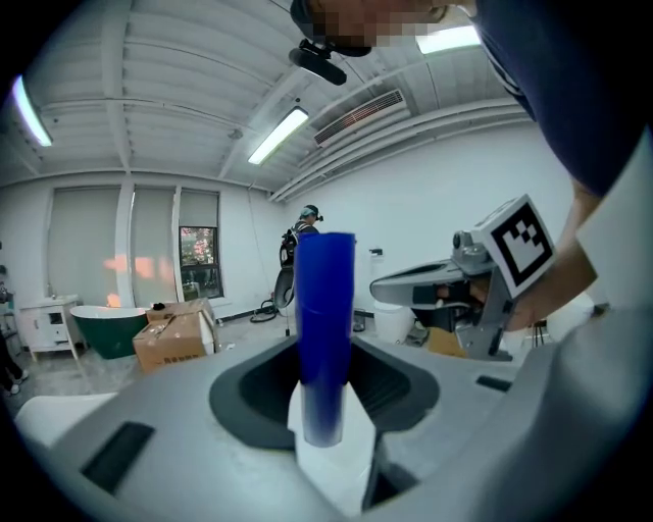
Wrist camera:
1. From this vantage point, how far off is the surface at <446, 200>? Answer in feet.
5.1
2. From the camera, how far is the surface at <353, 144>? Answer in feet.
5.8
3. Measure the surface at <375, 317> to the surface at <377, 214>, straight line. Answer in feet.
4.8
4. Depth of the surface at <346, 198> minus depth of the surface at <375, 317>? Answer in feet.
3.2
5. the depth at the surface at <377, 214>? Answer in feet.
7.2
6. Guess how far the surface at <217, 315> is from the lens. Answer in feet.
8.1
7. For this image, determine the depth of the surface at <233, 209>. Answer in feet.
9.2
